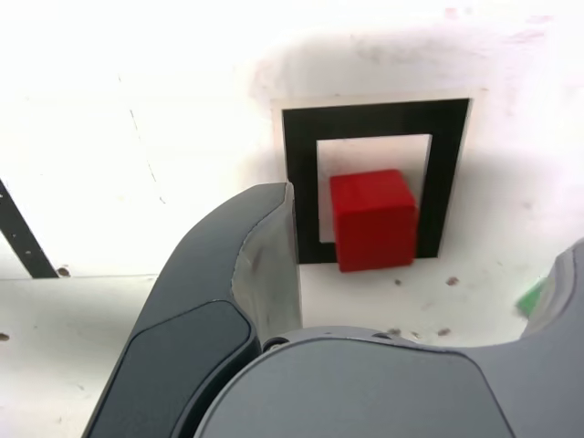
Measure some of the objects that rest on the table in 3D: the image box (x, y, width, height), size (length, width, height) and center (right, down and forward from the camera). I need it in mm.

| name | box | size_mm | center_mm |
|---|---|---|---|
| red cube | [330, 170, 88, 102] | [41, 40, 39] | [43, -1, 200] |

